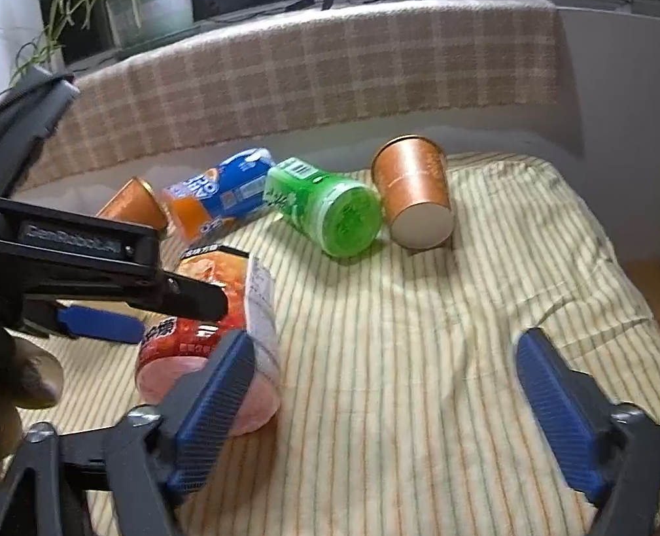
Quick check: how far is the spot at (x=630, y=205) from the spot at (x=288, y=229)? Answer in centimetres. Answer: I'd say 53 cm.
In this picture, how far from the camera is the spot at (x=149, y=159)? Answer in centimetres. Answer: 50 cm.
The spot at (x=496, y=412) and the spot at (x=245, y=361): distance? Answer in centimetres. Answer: That's roughly 16 cm.
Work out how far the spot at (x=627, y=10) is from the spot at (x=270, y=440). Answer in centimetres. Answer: About 149 cm apart.
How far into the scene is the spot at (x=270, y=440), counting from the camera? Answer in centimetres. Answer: 23 cm.
